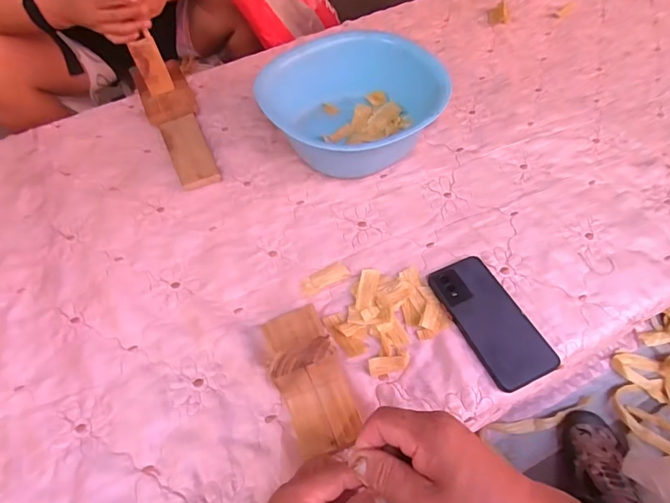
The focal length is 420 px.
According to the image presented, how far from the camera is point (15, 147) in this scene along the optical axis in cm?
73.4

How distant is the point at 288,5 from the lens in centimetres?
93.5

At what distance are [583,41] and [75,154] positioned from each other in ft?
3.145

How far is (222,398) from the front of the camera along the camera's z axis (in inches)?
18.96

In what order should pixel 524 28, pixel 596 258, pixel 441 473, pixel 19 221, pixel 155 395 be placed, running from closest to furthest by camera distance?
pixel 441 473 < pixel 155 395 < pixel 596 258 < pixel 19 221 < pixel 524 28

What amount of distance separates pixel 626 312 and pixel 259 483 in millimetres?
465

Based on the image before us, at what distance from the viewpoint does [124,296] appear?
562 mm

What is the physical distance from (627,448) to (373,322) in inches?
21.85

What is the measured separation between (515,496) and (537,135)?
1.916 ft

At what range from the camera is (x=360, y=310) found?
518 millimetres

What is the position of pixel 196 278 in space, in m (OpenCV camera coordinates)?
(-0.189, 0.036, 0.576)

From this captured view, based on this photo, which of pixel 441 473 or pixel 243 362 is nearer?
pixel 441 473

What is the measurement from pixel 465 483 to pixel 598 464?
0.585 metres

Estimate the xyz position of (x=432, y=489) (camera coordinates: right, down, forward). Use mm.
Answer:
(62, 152, 271)

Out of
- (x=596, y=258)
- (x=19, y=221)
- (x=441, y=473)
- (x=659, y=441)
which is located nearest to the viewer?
(x=441, y=473)

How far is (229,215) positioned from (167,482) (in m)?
0.348

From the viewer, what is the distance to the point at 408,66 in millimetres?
687

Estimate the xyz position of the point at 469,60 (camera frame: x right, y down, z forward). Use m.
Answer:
(0.257, -0.364, 0.808)

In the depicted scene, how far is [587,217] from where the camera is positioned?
1.939ft

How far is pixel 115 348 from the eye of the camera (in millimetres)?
521

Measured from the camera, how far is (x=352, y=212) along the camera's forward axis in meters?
0.620

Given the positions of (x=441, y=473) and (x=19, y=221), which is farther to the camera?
(x=19, y=221)

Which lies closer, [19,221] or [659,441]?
[19,221]
